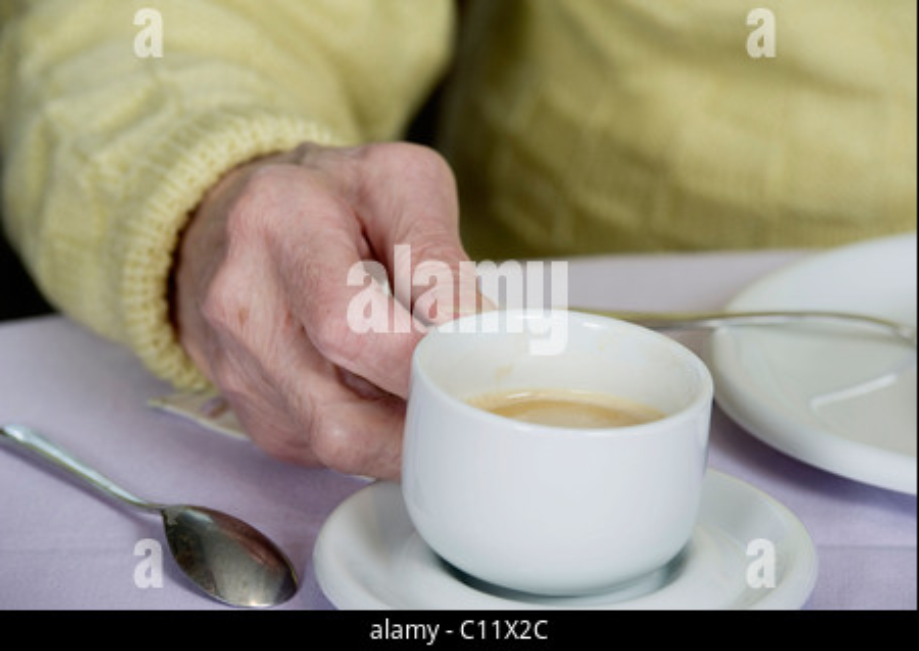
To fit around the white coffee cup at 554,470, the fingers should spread 0.082 meters.
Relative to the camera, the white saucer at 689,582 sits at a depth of 0.518 meters.
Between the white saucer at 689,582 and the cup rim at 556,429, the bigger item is the white saucer.
